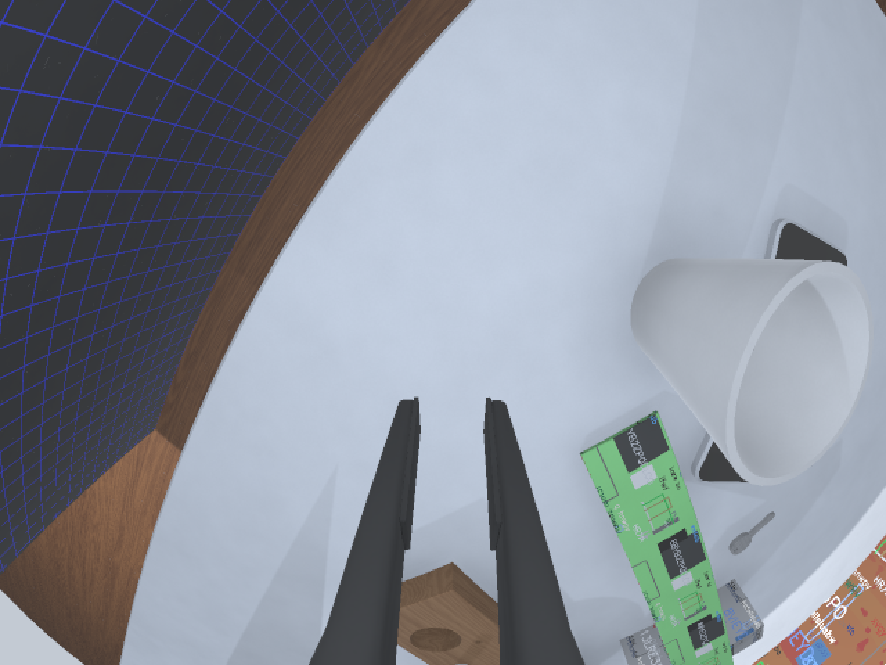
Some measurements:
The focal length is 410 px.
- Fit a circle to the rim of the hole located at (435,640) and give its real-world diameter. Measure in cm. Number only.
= 3.3
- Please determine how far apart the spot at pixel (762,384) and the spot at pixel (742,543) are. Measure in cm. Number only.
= 18.0
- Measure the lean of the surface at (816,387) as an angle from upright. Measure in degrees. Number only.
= 7
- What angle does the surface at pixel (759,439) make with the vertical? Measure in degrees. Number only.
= 7
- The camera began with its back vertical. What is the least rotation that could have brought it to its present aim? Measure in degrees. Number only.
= 74
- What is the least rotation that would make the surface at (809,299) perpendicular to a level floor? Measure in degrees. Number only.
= 7
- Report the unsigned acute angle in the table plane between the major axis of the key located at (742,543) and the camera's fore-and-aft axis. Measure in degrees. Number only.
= 44
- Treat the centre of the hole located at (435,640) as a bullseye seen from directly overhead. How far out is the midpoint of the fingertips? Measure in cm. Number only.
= 19.7
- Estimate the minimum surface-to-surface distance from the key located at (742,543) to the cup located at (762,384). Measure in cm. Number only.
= 16.5
